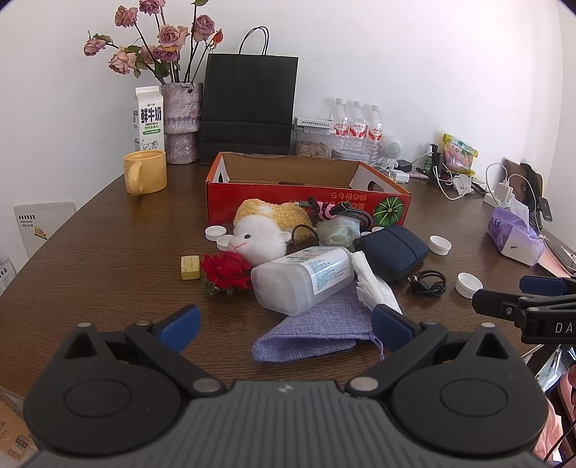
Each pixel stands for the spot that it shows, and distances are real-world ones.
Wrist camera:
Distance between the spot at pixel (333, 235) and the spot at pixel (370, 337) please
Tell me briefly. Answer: Around 141 millimetres, point to point.
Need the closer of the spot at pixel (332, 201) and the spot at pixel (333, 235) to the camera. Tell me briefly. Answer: I'd say the spot at pixel (333, 235).
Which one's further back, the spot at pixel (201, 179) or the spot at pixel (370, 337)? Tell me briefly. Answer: Probably the spot at pixel (201, 179).
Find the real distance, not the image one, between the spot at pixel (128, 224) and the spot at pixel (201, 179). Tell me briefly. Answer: I get 256 millimetres.
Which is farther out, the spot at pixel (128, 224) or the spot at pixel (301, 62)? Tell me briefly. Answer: The spot at pixel (301, 62), by depth.
